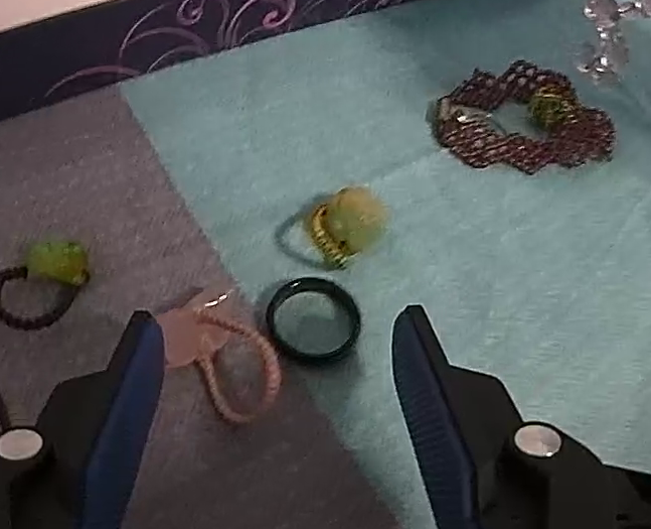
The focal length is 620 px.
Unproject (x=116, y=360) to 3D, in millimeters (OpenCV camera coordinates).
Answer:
(-34, 16, 97)

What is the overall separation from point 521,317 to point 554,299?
0.041ft

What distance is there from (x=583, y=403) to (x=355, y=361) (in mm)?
59

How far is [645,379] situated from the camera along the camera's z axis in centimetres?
15.0

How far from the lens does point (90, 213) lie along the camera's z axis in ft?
0.501

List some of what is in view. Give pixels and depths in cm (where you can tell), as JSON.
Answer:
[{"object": "purple beaded bracelet", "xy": [526, 120]}, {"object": "dark blue tray", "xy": [168, 26], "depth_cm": 17.0}, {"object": "yellow-green hair tie", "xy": [341, 223]}, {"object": "dark green ring", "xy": [312, 320]}, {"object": "clear crystal bead bracelet", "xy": [623, 1]}, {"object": "pink hair tie", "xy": [234, 364]}]

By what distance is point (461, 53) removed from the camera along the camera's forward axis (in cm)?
20.9

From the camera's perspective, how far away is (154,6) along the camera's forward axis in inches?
6.30

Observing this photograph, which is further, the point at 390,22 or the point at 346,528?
the point at 390,22

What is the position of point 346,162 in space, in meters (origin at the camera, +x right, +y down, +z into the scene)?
(0.006, -0.029, 0.174)

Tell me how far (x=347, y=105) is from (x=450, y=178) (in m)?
0.040

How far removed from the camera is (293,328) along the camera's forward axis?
0.476ft

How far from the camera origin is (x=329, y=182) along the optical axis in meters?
0.170

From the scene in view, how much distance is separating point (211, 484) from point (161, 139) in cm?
9.7

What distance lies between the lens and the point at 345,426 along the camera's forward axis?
134mm

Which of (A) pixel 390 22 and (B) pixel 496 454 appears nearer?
(B) pixel 496 454

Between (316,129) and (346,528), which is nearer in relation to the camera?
(346,528)

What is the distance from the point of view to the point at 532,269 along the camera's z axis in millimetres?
164
